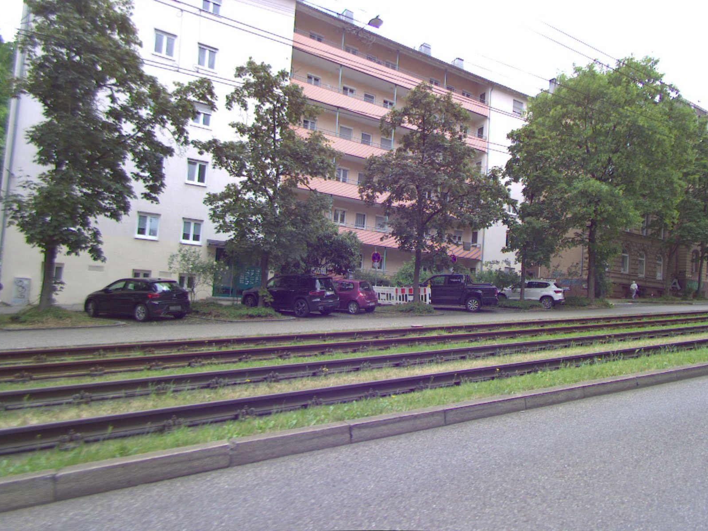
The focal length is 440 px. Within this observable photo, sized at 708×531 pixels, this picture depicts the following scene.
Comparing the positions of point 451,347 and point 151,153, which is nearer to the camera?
point 451,347

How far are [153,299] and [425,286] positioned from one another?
37.9 ft

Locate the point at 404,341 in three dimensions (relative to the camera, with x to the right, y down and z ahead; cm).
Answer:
(107, 155, 918)

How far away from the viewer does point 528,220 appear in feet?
71.8

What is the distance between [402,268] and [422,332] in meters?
18.4

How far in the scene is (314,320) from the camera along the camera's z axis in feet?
49.4

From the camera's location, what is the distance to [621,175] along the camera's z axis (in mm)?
26705

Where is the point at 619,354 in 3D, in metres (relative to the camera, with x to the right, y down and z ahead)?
(4.98, 1.60, 7.89)

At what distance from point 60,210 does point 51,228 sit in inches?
25.8

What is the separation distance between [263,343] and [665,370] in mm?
6964

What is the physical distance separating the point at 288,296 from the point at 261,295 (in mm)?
1135

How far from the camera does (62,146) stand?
12.9m

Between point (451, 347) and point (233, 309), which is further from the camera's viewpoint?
point (233, 309)

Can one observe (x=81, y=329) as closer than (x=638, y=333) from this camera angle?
No

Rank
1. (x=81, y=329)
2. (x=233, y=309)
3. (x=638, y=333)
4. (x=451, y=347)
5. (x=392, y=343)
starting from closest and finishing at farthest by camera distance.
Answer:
1. (x=451, y=347)
2. (x=392, y=343)
3. (x=638, y=333)
4. (x=81, y=329)
5. (x=233, y=309)

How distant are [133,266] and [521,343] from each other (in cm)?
1804

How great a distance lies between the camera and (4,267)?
18313mm

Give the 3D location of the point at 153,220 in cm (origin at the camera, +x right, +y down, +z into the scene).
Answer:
(-933, -203, 2096)

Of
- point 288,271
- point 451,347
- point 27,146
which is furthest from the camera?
point 288,271

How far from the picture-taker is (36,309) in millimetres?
13751

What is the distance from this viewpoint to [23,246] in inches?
733

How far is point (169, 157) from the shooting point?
2110 cm

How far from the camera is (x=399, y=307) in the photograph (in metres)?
20.1
